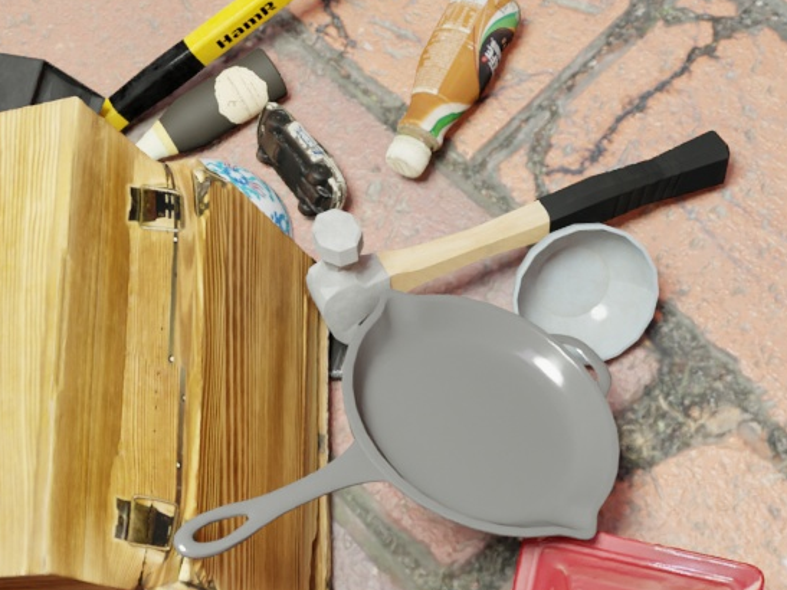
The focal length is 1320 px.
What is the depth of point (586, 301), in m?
0.941
